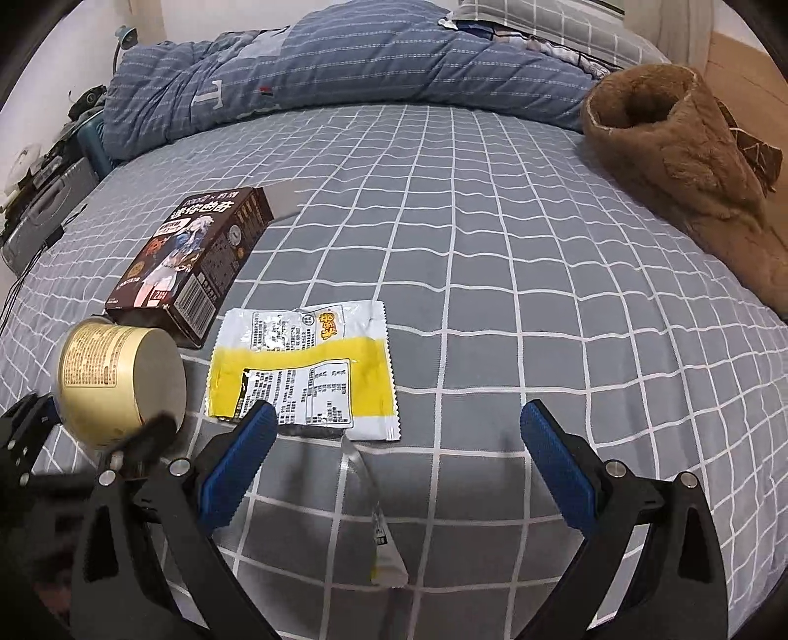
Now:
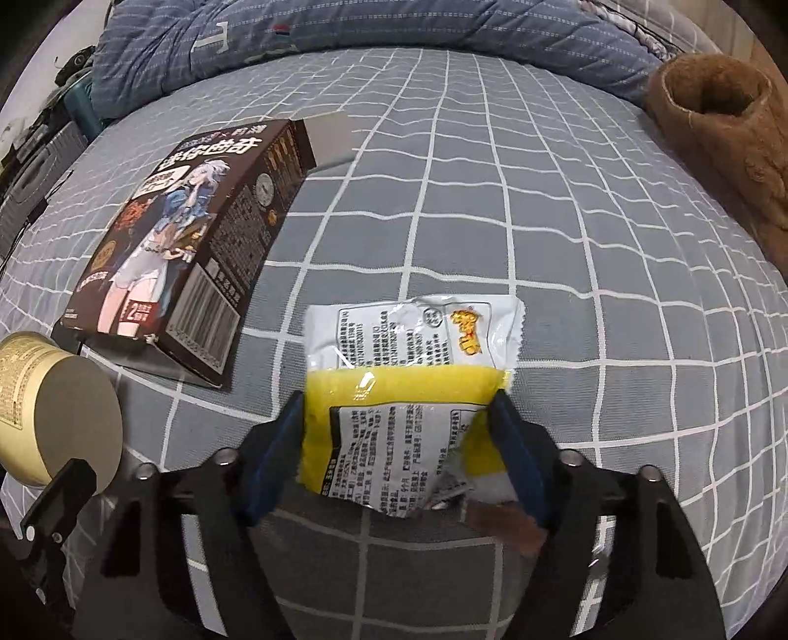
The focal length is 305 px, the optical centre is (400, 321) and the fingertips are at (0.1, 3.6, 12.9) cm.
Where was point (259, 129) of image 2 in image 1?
[234, 195]
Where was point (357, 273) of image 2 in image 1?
[286, 285]
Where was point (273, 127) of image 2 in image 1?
[242, 193]
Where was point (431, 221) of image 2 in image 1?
[336, 252]
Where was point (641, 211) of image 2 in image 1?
[530, 226]
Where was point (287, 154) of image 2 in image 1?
[251, 212]
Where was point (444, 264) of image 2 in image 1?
[337, 276]
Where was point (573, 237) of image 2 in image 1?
[441, 252]
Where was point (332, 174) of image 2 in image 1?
[284, 223]
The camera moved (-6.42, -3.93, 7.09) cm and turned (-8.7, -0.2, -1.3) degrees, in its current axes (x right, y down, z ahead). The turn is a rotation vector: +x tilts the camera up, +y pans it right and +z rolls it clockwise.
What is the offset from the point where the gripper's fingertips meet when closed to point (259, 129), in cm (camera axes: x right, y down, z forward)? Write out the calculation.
In image 1: (234, 195)
Lens distortion: too large to triangulate
Estimated depth: about 13.7 cm
Right of the camera: about -8.2 cm
Down from the camera: about -11.1 cm
Offset = (right, down, depth) - fingertips = (-8.2, -11.1, 13.7) - (0.1, 3.6, 12.9) = (-8.3, -14.7, 0.8) cm
Between the fingers? no
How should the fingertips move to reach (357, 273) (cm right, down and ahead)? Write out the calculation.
In image 1: (286, 285)
Lens distortion: too large to triangulate
Estimated depth: about 13.7 cm
Right of the camera = (x - centre x) * depth / focal length = (357 - 400) * 13.7 / 305 = -1.9 cm
Down from the camera = (y - centre y) * depth / focal length = (273 - 321) * 13.7 / 305 = -2.2 cm
Offset = (right, down, depth) - fingertips = (-1.9, -2.2, 13.7) - (0.1, 3.6, 12.9) = (-2.0, -5.8, 0.8) cm
Between the fingers? no
